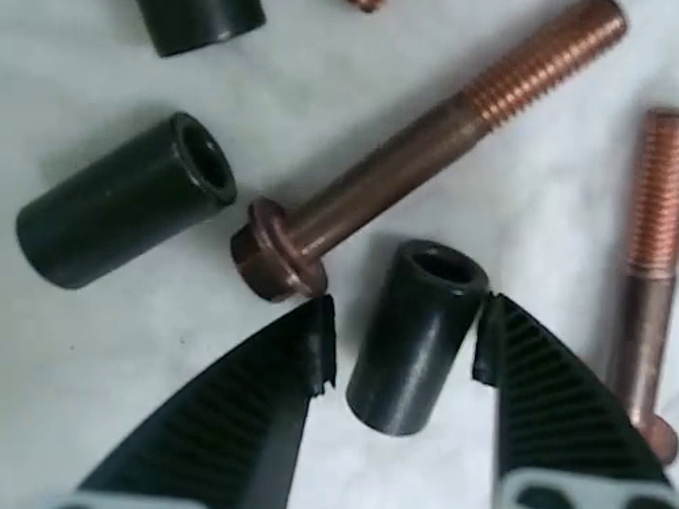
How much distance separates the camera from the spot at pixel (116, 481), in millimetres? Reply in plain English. Relative to the camera, the spot at pixel (116, 481) sits at a depth of 86 millimeters.
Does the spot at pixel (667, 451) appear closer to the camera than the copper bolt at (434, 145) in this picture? Nope.
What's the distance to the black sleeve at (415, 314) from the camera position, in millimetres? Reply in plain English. Looking through the camera, the black sleeve at (415, 314) is about 108 millimeters away.
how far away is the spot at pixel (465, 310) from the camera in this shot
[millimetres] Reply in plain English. The image puts the spot at pixel (465, 310) at a depth of 108 millimeters.
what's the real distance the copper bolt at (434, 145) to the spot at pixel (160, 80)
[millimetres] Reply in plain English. Taking depth into account, the copper bolt at (434, 145) and the spot at pixel (160, 80) are 49 millimeters apart.
